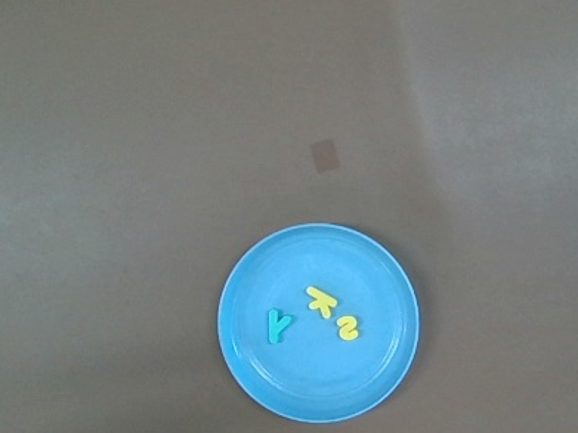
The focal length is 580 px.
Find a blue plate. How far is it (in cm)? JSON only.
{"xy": [320, 383], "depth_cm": 58.3}
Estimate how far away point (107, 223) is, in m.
0.586
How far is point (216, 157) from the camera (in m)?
0.580
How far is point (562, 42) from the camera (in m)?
0.567
